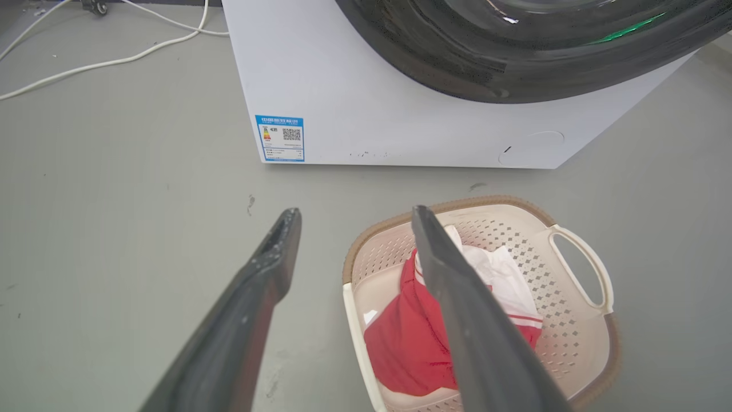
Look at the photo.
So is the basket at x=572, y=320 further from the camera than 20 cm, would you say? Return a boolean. True
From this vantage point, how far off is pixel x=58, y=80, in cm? ~61.9 cm
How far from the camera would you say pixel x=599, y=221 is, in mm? ~561 mm
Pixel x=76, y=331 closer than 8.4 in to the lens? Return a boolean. False
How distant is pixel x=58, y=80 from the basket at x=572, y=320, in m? ~1.125 m
